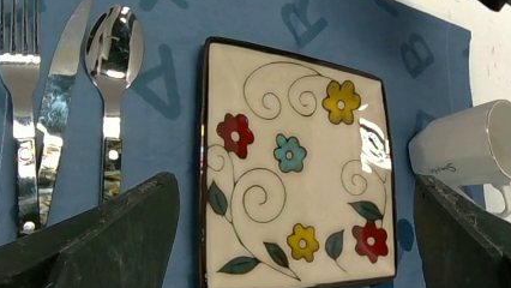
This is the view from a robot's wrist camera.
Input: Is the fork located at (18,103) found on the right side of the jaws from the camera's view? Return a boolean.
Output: False
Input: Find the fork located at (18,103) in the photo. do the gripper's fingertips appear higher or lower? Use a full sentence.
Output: The gripper's fingertips are lower in the photo.
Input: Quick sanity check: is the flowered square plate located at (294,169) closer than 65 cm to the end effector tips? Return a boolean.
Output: True
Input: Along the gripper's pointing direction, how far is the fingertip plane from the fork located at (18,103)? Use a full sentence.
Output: Moving straight along its axis, the tool tip reaches the level of the fork located at (18,103) after 12.7 cm.
